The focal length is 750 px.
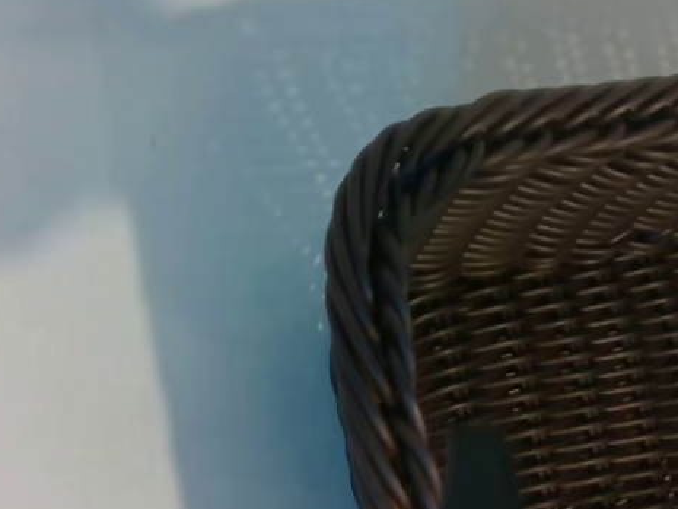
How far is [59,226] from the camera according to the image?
12.5 cm

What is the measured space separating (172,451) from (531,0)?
11.6cm

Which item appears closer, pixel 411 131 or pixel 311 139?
pixel 411 131

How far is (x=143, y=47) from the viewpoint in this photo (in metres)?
0.132

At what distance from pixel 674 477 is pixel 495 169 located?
0.081 meters

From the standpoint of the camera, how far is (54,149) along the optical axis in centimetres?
12.6

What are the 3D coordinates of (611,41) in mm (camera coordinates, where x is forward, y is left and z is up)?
(166, -61, 48)

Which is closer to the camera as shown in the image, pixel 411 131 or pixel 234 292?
pixel 411 131

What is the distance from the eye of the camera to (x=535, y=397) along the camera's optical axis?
0.143 meters

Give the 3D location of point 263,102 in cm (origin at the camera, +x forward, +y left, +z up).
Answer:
(13.9, 1.4, 2.8)

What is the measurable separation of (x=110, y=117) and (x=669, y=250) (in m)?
0.108

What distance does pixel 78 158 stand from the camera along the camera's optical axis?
12.7 centimetres

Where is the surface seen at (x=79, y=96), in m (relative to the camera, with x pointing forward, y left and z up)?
(0.128, 0.044, 0.027)

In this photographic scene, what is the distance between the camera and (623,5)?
0.168m

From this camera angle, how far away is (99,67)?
0.425 feet

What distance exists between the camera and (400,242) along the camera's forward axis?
0.326ft

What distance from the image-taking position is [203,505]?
130mm

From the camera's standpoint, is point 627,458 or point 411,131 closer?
point 411,131

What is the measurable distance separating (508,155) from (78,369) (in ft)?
0.250
